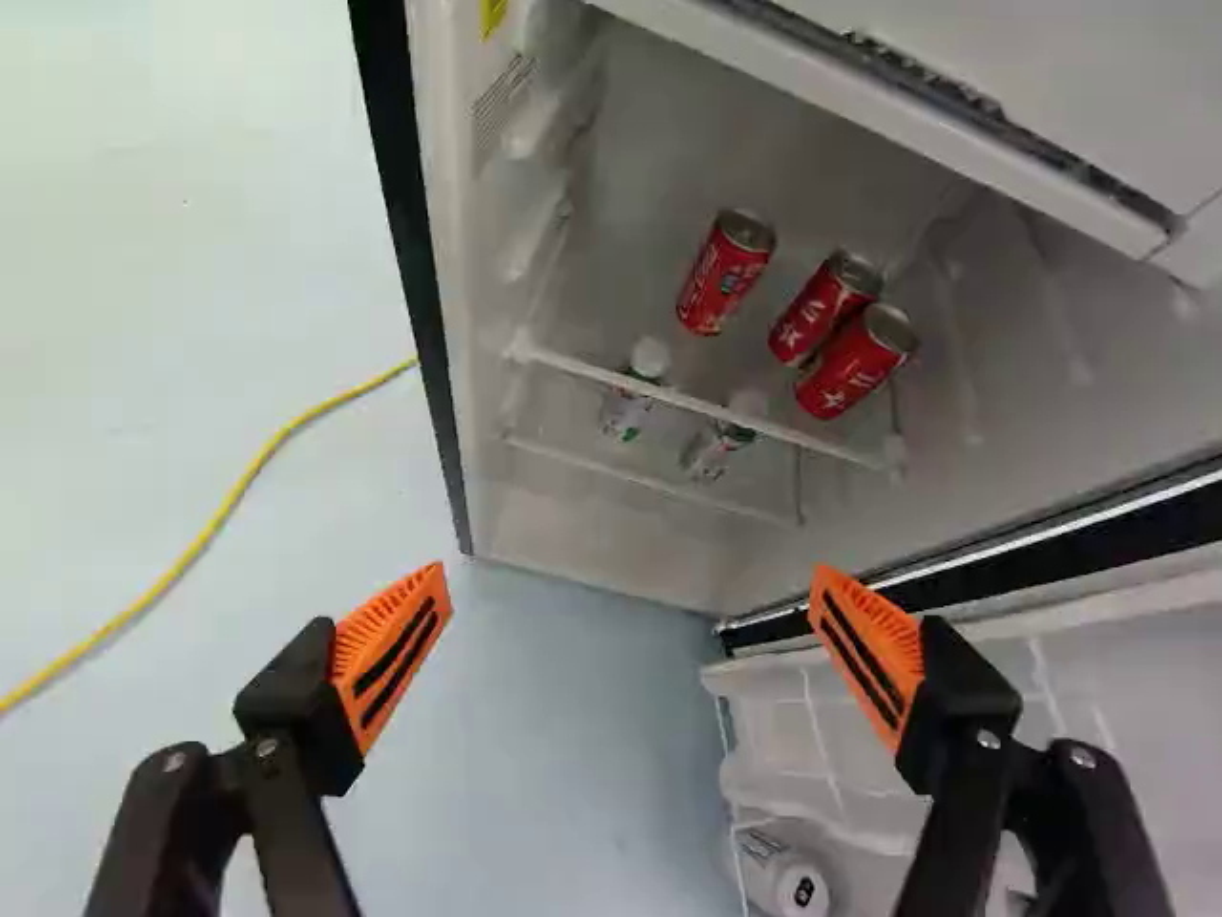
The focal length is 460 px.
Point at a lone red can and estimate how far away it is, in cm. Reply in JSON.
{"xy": [728, 272], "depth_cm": 39.2}
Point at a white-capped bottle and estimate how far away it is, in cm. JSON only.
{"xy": [627, 415], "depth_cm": 54.3}
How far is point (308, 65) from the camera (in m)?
1.066
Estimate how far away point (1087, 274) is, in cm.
31.9
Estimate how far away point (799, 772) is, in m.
0.473
